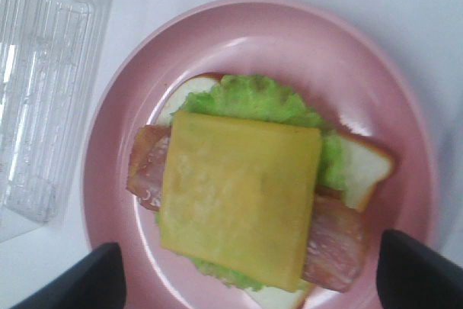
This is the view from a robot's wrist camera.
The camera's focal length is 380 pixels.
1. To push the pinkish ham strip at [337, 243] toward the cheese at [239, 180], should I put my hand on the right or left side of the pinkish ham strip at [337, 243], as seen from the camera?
Right.
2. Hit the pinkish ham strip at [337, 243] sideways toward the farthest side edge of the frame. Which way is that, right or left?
Left.
